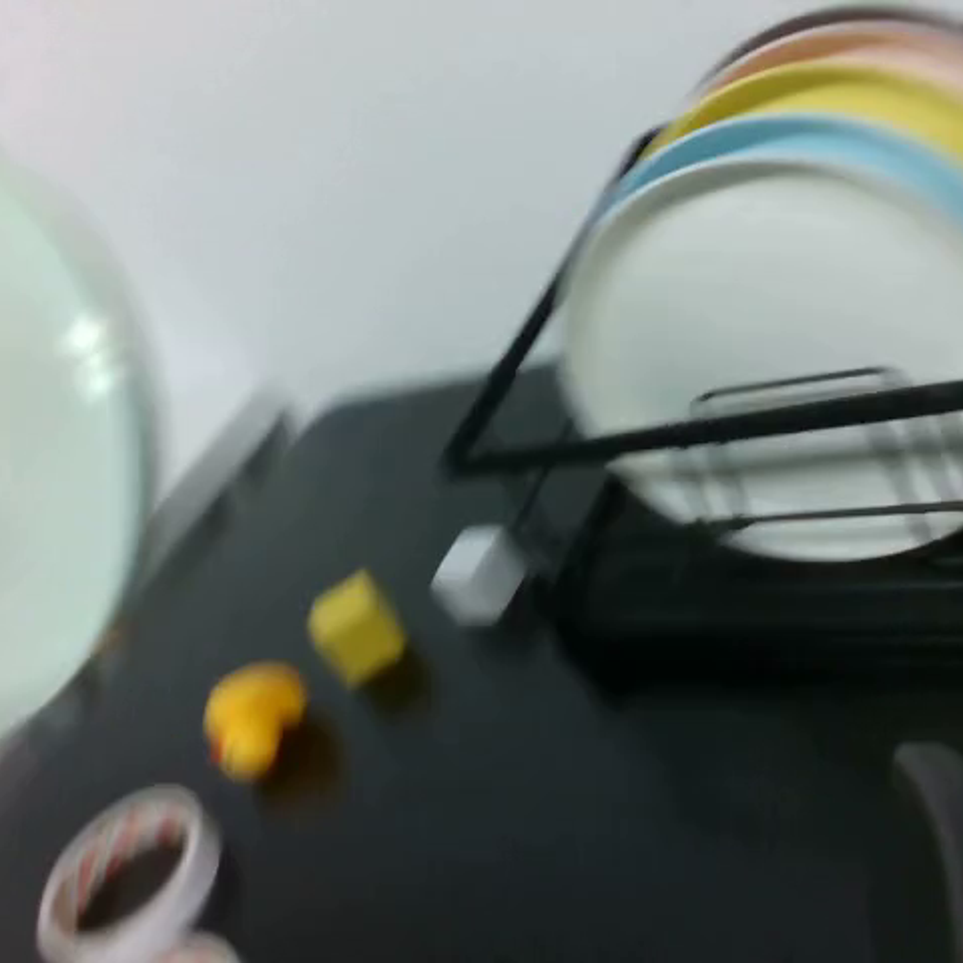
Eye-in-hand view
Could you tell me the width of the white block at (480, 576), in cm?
4.1 cm
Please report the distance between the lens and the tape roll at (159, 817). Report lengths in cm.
61.5 cm
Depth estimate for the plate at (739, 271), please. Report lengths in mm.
474 mm
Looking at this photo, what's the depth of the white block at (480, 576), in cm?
62.6 cm
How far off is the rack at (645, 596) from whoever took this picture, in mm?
566 mm
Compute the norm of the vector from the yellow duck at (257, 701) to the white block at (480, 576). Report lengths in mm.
131 mm
